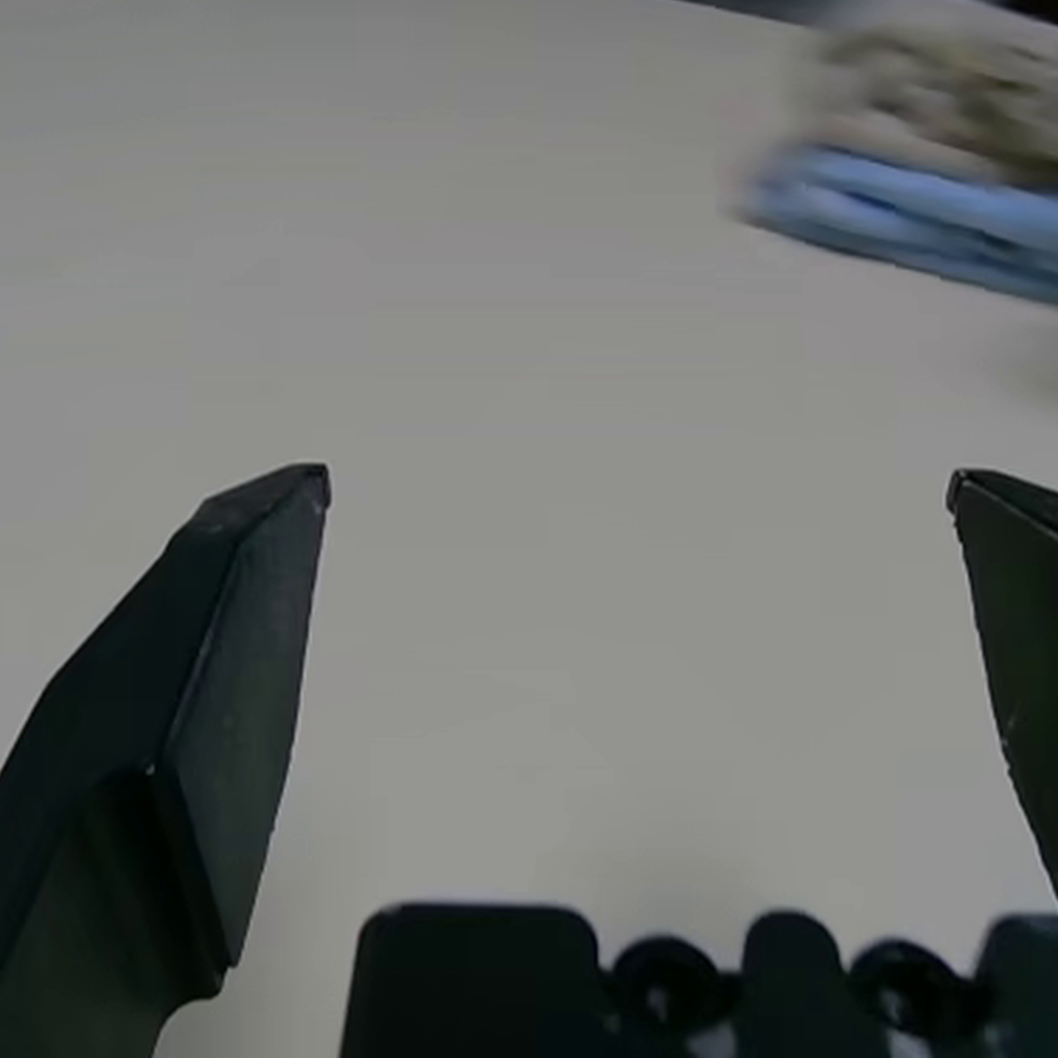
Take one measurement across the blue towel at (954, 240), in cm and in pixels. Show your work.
True span: about 3.9 cm
Opposite edges: (946, 275), (968, 182)
Span in the image = sqrt((968 - 946)^2 + (275 - 182)^2) = 96 px
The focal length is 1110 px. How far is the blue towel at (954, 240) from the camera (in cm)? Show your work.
Distance from the camera = focal length * true span / span in the image = 1110 * 3.9 / 96 = 45.1 cm
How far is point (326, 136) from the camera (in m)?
0.587
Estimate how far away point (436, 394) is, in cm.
35.9
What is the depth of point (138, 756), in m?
0.076
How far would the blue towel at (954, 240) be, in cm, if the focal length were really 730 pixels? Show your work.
Distance from the camera = focal length * true span / span in the image = 730 * 3.9 / 96 = 29.7 cm
